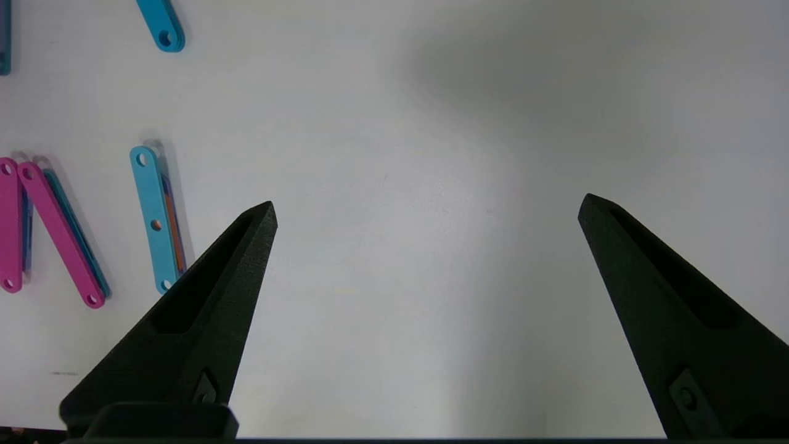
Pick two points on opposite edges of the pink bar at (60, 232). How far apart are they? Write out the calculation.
Actual size: about 12.8 cm
Edge pixels: (24, 162), (98, 307)
Apparent size = sqrt((98 - 24)^2 + (307 - 162)^2) = 163 px
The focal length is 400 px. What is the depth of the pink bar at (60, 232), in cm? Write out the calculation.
Distance = focal length * actual size / apparent size = 400 * 12.8 / 163 = 31.4 cm
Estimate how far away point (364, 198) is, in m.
0.28
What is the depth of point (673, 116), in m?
0.23
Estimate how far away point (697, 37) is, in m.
0.21
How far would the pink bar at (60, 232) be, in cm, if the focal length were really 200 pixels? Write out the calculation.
Distance = focal length * actual size / apparent size = 200 * 12.8 / 163 = 15.7 cm
